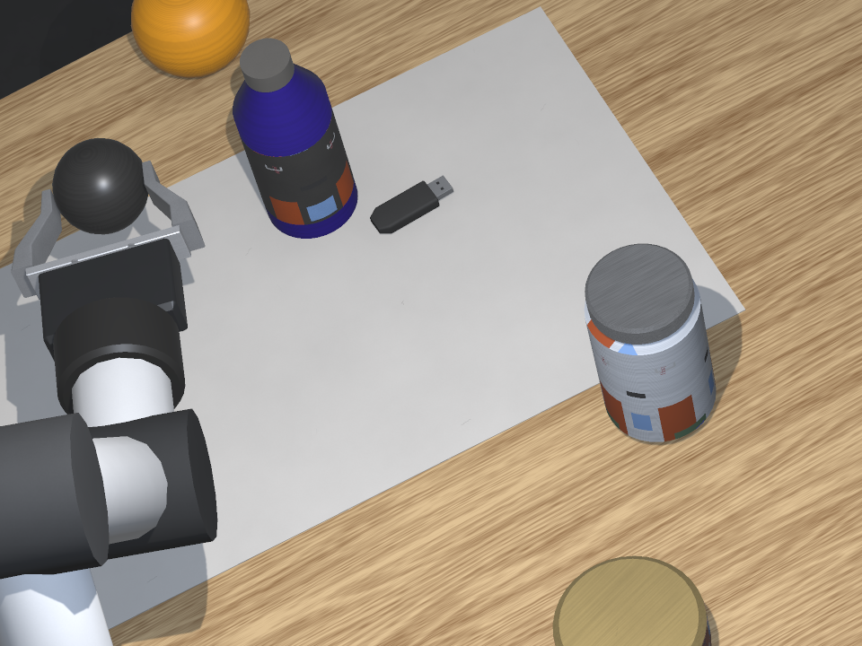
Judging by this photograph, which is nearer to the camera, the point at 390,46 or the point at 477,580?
the point at 477,580

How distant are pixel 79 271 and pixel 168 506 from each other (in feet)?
0.640

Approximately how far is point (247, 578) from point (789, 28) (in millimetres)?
492

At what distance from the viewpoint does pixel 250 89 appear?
76.79 inches

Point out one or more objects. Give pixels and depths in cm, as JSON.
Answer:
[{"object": "bottle", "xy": [293, 143], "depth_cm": 196.2}, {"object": "ball", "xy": [100, 186], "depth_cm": 192.7}]

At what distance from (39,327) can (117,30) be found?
134.9 cm

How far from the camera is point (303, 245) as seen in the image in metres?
2.039

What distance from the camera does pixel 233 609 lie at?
190.6cm

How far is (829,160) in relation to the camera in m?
2.010

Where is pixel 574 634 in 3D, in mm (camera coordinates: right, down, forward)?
(78, 171, 1821)

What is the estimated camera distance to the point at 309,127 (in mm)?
1960

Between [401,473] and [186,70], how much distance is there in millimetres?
322

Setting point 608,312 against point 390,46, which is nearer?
point 608,312

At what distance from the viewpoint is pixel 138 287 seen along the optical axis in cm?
187.4

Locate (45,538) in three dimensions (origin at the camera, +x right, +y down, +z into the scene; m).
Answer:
(-0.176, 0.099, 1.520)

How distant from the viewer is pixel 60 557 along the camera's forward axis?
152.8 centimetres

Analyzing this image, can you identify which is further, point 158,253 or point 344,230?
point 344,230

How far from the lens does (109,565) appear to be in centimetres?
193.5
